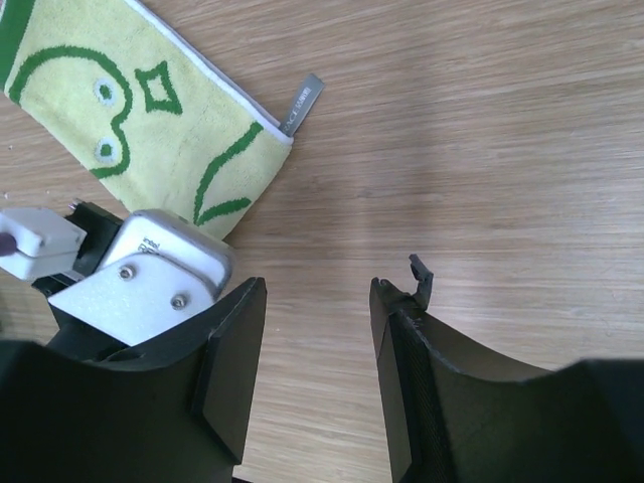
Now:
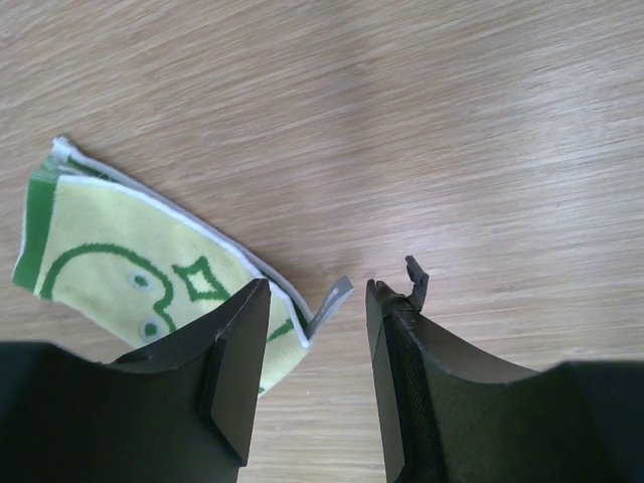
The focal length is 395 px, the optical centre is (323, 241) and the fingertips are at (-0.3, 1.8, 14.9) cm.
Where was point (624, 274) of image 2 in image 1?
[639, 220]
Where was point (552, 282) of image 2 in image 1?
[557, 222]
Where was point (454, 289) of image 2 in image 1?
[448, 220]
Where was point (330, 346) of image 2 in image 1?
[309, 275]
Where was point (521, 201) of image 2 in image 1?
[535, 123]
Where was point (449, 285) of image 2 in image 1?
[443, 214]
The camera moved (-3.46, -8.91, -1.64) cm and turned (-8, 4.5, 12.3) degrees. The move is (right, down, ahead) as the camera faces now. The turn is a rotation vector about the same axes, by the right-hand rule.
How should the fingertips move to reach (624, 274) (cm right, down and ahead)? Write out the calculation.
Same point in image 1: (639, 220)
Lens distortion: small
With the camera's turn undone = (639, 220) rotated by (8, -4.5, -12.3) degrees = (582, 105)
Parallax in y = 105 − 274 = -169 px
Pixels from centre = 105 − 241 = -136 px
Depth = (focal length × move down − pixels from centre × move ahead) ÷ parallax = (395 × (-8.91) − (-136) × (-1.64)) ÷ (-169) = (-3519.45 − 223.04) ÷ (-169) = -3742.49 ÷ (-169) = 22.1 cm
Right of the camera ≈ 17.1 cm
Down from the camera ≈ 1.9 cm
Offset = (right, down, depth) − fingertips = (17.1, 1.9, 22.1) − (-0.3, 1.8, 14.9) = (17.4, 0.1, 7.2) cm
Would closing now pinch that exact spot? no
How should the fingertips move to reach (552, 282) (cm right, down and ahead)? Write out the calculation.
Same point in image 1: (557, 222)
Lens distortion: small
With the camera's turn undone = (557, 222) rotated by (8, -4.5, -12.3) degrees = (507, 123)
Parallax in y = 123 − 282 = -159 px
Pixels from centre = 123 − 241 = -118 px
Depth = (focal length × move down − pixels from centre × move ahead) ÷ parallax = (395 × (-8.91) − (-118) × (-1.64)) ÷ (-159) = (-3519.45 − 193.52) ÷ (-159) = -3712.97 ÷ (-159) = 23.4 cm
Right of the camera ≈ 13.8 cm
Down from the camera ≈ 2.5 cm
Offset = (right, down, depth) − fingertips = (13.8, 2.5, 23.4) − (-0.3, 1.8, 14.9) = (14.1, 0.7, 8.5) cm
Would closing now pinch that exact spot? no
